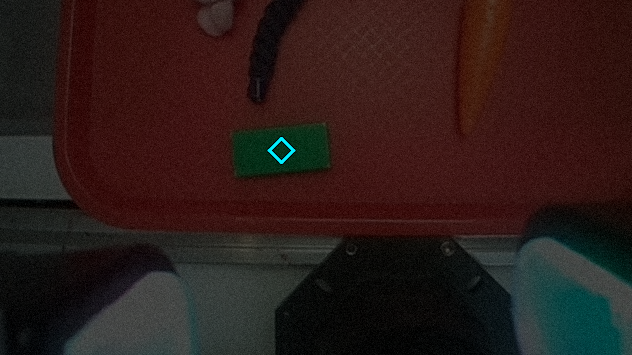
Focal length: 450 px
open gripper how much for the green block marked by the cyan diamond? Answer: 1.1 inches
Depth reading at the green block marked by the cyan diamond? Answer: 10.8 inches
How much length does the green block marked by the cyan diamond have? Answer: 2.3 inches
